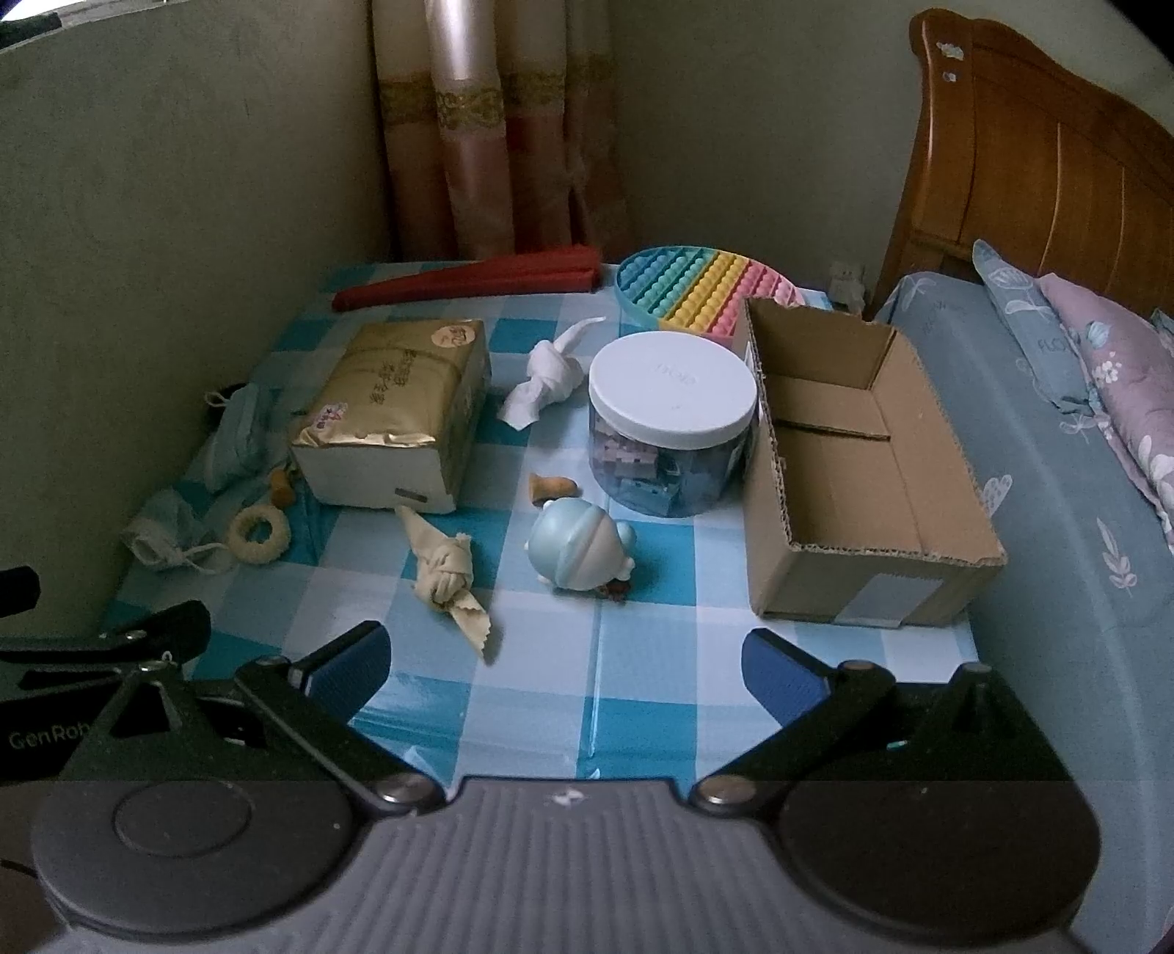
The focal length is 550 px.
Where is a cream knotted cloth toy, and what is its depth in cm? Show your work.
Location: (442, 558)
Opposite edges: (414, 586), (472, 573)
Span in the image = sqrt((472 - 414)^2 + (586 - 573)^2) = 59 px
Physical span ≈ 3.0 cm
Depth = focal length * physical span / span in the image = 550 * 3.0 / 59 = 28.0 cm
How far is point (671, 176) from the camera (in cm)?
100.8
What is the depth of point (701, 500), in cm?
31.4
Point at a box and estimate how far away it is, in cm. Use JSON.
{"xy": [866, 518], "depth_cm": 31.7}
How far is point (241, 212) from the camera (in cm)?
36.4
